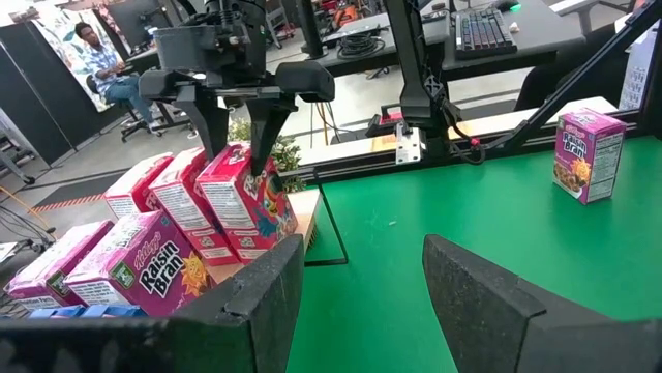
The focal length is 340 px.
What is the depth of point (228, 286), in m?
0.07
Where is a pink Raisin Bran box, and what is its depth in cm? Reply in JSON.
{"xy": [590, 133], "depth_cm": 43.6}
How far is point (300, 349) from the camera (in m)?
0.44
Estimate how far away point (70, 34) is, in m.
4.45
